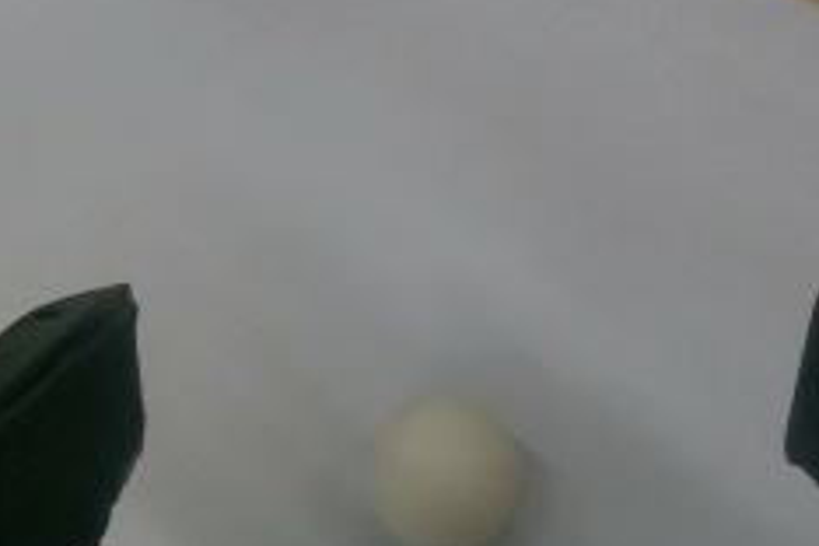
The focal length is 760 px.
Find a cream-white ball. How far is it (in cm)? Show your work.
Location: (446, 456)
Edges: (377, 469), (523, 484)
Span in the image = sqrt((523 - 377)^2 + (484 - 469)^2) = 147 px
Physical span ≈ 3.7 cm
Distance = focal length * physical span / span in the image = 760 * 3.7 / 147 = 19.1 cm
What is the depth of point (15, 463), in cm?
6.5
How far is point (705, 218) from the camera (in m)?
0.274
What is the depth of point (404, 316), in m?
0.247
